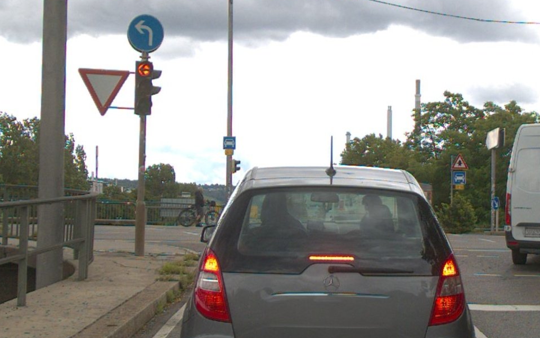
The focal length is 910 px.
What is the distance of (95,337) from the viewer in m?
7.52

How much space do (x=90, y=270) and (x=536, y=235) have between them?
317 inches

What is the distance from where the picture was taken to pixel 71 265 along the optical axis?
46.1ft

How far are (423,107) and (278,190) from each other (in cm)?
7247

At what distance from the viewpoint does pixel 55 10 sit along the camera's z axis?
11.7 meters

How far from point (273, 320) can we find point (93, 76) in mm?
10887

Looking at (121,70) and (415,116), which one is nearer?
(121,70)

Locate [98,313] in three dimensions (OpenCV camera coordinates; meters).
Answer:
(-1.64, 1.32, 8.87)

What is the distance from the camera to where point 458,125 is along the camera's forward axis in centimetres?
7149

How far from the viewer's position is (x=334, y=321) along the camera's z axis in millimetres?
5105

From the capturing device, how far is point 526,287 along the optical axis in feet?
43.3

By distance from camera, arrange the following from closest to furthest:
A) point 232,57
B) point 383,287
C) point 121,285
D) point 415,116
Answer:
point 383,287 < point 121,285 < point 232,57 < point 415,116

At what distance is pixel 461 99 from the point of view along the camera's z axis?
246ft

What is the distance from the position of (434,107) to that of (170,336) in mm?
67057

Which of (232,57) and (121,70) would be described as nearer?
(121,70)

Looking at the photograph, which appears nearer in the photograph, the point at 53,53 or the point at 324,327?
the point at 324,327

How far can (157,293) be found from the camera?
1058 cm

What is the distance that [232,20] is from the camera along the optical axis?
46.9 metres

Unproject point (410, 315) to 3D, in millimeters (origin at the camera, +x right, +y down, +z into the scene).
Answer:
(787, 782, 5038)

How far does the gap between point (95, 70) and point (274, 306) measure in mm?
10817

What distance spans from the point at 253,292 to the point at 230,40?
139 ft

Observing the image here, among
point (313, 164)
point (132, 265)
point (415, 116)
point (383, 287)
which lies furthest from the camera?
point (415, 116)

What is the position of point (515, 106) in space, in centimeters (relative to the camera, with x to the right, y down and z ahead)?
(1656, -401, 6026)
